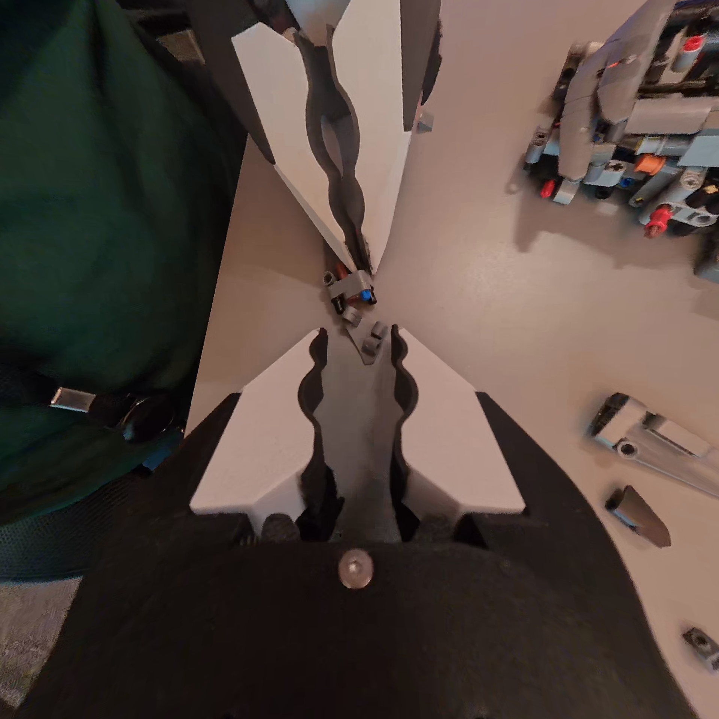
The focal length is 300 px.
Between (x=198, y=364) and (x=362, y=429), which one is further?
(x=198, y=364)

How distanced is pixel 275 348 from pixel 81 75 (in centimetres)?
14.5

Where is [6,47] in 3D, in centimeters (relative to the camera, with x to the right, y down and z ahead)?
(-13.1, -11.6, 11.2)

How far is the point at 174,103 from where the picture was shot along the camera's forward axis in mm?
169

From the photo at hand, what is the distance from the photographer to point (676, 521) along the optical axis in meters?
0.129

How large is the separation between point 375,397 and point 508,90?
200mm

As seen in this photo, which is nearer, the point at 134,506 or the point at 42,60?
the point at 134,506

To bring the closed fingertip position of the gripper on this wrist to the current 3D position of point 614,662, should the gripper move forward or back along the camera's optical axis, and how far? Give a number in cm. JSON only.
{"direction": "back", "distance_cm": 11.2}

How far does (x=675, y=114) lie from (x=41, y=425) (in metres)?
0.293

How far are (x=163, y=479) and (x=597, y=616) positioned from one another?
8.5cm

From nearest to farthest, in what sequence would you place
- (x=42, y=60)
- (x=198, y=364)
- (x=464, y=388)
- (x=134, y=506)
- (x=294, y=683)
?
(x=294, y=683), (x=134, y=506), (x=464, y=388), (x=42, y=60), (x=198, y=364)

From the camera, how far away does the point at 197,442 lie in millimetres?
76

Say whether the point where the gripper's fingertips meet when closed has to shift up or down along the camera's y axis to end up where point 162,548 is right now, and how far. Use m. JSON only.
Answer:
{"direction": "down", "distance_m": 0.049}

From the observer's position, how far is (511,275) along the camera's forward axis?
161mm

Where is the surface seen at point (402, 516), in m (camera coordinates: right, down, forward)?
(0.020, 0.076, 0.145)

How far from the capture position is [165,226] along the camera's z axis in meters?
0.163

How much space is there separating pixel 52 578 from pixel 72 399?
0.189m

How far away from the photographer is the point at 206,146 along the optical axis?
186mm

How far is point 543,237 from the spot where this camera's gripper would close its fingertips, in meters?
0.111

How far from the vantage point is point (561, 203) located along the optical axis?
164mm

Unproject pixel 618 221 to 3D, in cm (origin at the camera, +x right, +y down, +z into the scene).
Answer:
(13.5, -7.2, 15.7)

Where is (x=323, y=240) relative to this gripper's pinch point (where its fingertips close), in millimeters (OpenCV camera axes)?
(-22, -57, 28)

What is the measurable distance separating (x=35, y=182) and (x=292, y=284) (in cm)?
10.9

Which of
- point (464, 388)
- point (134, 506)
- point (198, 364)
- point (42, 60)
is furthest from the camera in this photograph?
point (198, 364)

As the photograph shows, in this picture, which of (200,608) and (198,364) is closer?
(200,608)

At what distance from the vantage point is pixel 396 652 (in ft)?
0.135

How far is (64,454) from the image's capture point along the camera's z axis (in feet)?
0.511
